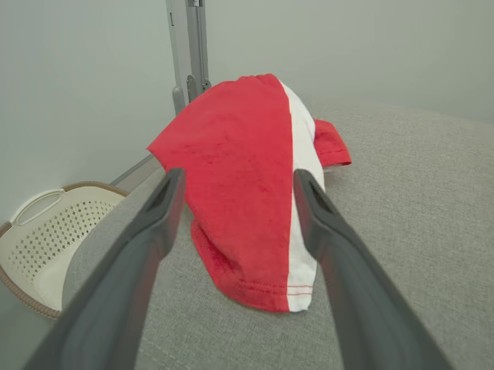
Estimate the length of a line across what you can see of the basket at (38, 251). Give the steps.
Real size ~ 25.1 cm
Edge pixels: (14, 294), (78, 182)
Apparent size = sqrt((78 - 14)**2 + (294 - 182)**2) = 129 px
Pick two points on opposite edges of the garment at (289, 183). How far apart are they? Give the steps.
Real size ~ 16.5 cm
Edge pixels: (191, 231), (349, 154)
Apparent size = sqrt((349 - 191)**2 + (231 - 154)**2) = 176 px
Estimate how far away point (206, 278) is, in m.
0.213
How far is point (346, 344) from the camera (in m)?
0.063
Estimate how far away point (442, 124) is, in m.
0.380
